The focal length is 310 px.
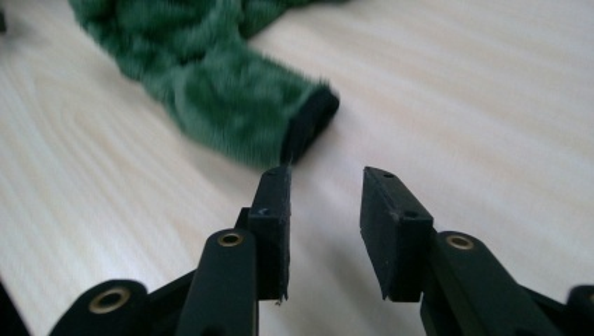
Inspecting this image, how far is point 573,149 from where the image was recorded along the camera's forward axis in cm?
14.2

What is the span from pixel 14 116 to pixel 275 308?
19.8cm

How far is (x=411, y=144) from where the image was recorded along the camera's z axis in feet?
0.498

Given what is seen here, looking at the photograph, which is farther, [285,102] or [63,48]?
[63,48]

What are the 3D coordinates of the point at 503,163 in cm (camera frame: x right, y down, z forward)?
(9.7, -0.2, 14.2)

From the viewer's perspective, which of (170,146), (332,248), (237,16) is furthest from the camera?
(237,16)

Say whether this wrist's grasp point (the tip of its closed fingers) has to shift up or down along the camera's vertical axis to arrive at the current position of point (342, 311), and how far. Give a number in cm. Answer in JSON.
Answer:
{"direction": "down", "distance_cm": 4.9}

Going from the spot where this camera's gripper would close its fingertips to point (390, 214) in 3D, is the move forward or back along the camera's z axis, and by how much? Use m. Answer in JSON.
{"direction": "back", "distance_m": 0.039}

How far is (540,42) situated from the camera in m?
0.177

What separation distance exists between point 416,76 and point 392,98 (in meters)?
0.022

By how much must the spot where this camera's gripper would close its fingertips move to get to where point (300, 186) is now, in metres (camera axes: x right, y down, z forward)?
(-0.007, 0.003, 0.034)

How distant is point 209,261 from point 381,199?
4.6 centimetres

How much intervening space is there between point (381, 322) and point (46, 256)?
15.1 cm

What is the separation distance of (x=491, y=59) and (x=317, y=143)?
0.377 ft

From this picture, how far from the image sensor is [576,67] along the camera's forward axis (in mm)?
166

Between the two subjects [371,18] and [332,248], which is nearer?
[332,248]

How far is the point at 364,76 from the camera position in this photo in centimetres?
17.8

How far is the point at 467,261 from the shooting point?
0.061 m

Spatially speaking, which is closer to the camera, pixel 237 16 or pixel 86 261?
pixel 86 261

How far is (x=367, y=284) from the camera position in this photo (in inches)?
4.79

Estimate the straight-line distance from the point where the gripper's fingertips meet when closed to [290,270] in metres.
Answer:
0.041

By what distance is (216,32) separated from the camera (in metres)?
0.180

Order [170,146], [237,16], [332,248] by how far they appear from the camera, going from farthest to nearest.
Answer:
1. [237,16]
2. [170,146]
3. [332,248]

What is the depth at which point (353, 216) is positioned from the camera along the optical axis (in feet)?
0.447

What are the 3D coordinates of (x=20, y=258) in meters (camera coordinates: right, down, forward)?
(-0.128, 0.042, 0.141)

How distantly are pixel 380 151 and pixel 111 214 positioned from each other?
135mm

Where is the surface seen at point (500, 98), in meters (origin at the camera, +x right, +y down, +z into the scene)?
(0.108, -0.037, 0.161)
